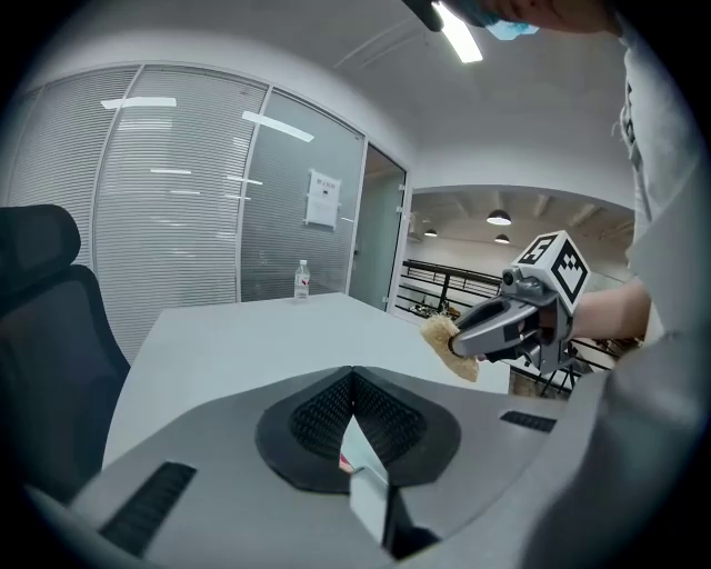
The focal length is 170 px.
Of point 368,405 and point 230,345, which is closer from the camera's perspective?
point 368,405

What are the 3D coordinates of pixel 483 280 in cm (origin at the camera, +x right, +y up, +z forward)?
(151.3, 4.8, 161.6)

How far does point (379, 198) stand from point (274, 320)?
202.6 cm

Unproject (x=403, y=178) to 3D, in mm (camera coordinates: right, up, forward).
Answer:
(689, 1400, 1922)

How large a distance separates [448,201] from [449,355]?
2.76 metres

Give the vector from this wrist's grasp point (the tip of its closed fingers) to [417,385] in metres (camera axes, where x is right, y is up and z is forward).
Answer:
(0.027, 0.001, -0.033)

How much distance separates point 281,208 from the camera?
1076 mm

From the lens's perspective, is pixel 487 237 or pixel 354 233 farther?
pixel 487 237

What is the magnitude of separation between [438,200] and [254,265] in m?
2.54

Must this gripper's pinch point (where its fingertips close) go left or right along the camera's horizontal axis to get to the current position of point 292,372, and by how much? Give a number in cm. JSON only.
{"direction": "left", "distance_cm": 13.7}

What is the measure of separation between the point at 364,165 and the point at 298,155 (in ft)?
2.25

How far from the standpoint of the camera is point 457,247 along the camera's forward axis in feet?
8.16

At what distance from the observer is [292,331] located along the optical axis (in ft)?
1.64

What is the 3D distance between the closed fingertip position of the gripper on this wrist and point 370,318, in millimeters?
570

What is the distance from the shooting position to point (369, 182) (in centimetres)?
196.4

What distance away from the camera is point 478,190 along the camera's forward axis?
1496 millimetres

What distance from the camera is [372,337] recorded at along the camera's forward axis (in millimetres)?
524

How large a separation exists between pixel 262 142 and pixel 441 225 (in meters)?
2.70

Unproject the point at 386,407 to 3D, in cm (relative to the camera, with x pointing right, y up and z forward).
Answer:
(1.7, -6.1, 7.1)

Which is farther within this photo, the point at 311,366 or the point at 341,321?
the point at 341,321

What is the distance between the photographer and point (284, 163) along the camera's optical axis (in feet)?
3.26

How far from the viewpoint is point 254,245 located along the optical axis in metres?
1.03

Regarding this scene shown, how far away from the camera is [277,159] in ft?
3.11

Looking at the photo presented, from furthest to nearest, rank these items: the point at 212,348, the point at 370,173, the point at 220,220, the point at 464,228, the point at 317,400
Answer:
the point at 464,228
the point at 370,173
the point at 220,220
the point at 212,348
the point at 317,400

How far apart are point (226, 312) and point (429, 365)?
27.37 inches

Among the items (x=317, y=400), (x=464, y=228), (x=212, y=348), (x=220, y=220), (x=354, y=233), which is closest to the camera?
(x=317, y=400)

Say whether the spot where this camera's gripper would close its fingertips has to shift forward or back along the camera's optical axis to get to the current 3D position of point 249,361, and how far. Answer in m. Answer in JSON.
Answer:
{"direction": "forward", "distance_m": 0.224}
